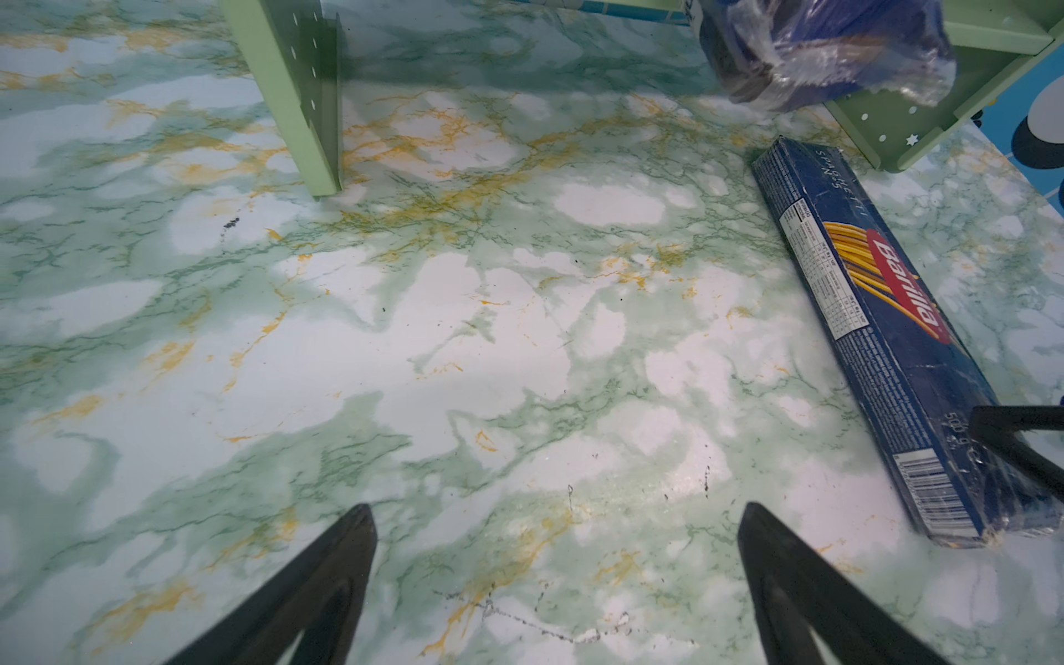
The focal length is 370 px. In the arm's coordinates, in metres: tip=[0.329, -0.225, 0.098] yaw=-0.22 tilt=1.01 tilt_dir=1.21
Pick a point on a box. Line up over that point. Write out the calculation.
Box: at (874, 322)
Where the gripper would land: (508, 532)
Gap right in the picture ~ 0.216 m
Gap up in the picture ~ 0.105 m
Picture right, in the arm's axes = (cos(yaw), sin(yaw)) = (cos(-0.22), sin(-0.22)) = (0.976, -0.218)
Picture up, in the arm's axes = (-sin(yaw), cos(yaw)) = (0.218, 0.976)
Move = gap right * picture right + gap up * picture up = 0.216 * (0.976, -0.218) + 0.105 * (0.218, 0.976) = (0.234, 0.055) m
Goal = tip + move = (0.329, -0.225) + (0.234, 0.055) = (0.563, -0.170) m
Length of the move = sqrt(0.234**2 + 0.055**2) = 0.240 m
Lined up before the move (within 0.02 m)? 0.240 >= 0.02, so no
